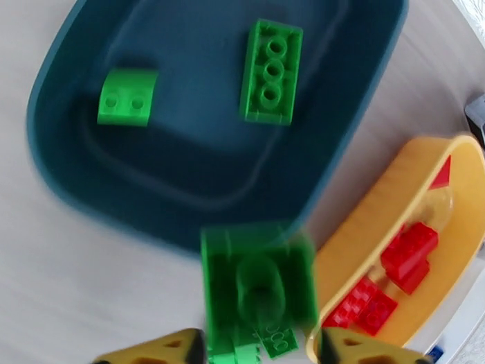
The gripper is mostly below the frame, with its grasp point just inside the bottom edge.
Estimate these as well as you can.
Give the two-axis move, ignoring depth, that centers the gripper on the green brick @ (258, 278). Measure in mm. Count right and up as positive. (-1, +25)
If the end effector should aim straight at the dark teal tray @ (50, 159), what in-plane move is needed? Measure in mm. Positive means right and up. (-105, +50)
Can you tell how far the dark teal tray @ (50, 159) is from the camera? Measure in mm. 118
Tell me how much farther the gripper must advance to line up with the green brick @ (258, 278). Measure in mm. 8
